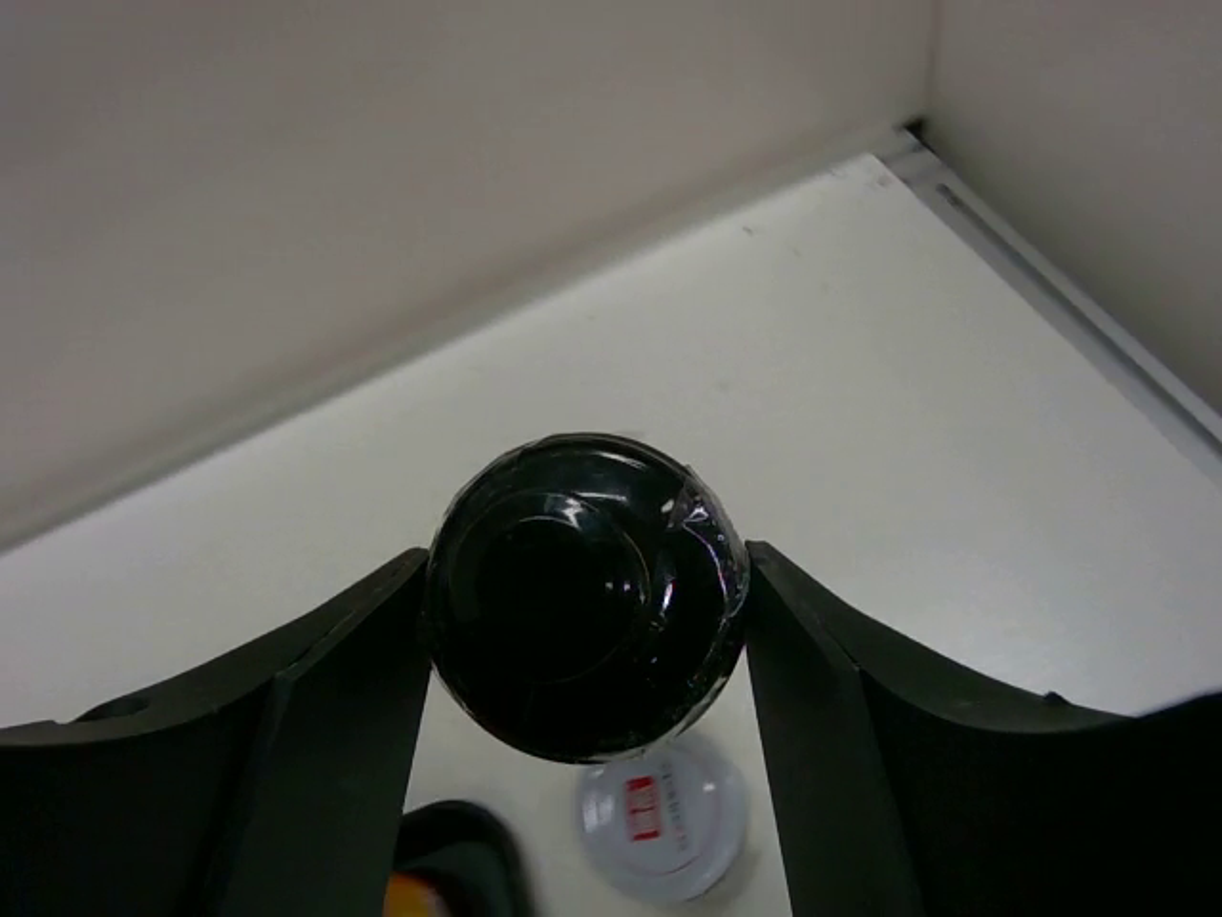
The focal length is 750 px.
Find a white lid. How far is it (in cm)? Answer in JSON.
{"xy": [659, 812], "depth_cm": 26.1}
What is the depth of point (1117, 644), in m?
0.340
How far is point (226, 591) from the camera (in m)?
0.470
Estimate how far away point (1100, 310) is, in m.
0.442
